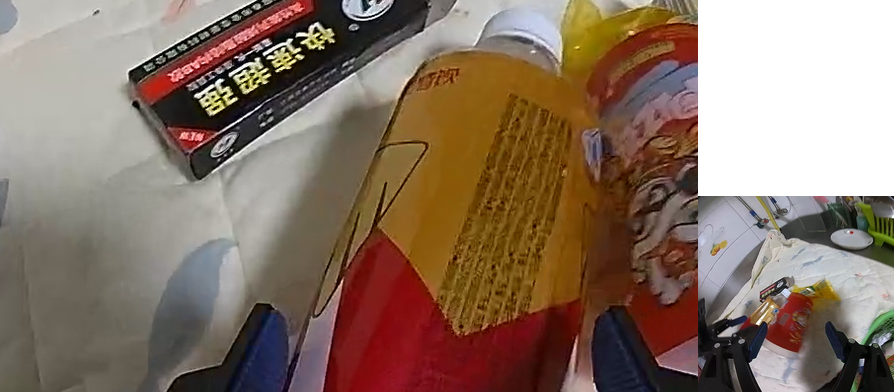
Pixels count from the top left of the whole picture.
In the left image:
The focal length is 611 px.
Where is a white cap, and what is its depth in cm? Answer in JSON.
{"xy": [524, 28], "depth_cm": 19.8}
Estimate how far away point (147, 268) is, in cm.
17.5
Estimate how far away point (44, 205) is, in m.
0.177
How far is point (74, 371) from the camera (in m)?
0.151
